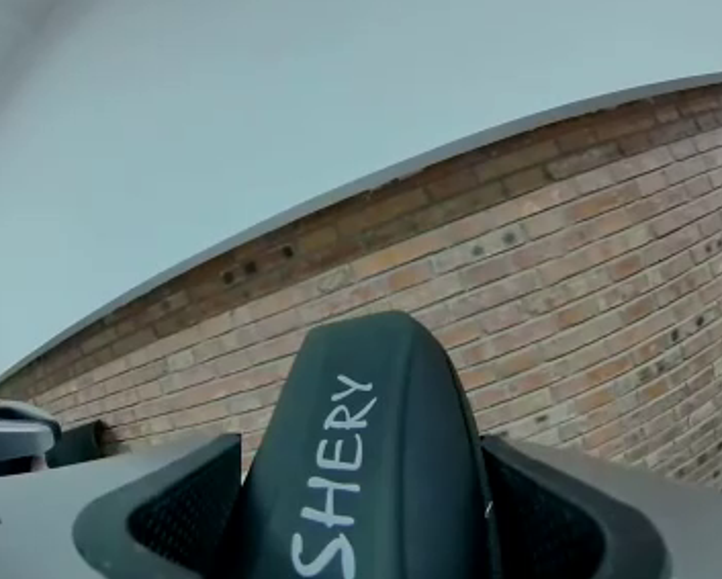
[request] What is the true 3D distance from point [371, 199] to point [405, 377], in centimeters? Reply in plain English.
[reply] Approximately 72.9 centimetres.
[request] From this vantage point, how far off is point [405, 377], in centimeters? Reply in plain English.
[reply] Looks like 7.8 centimetres.
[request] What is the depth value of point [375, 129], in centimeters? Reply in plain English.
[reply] Close to 61.8 centimetres.
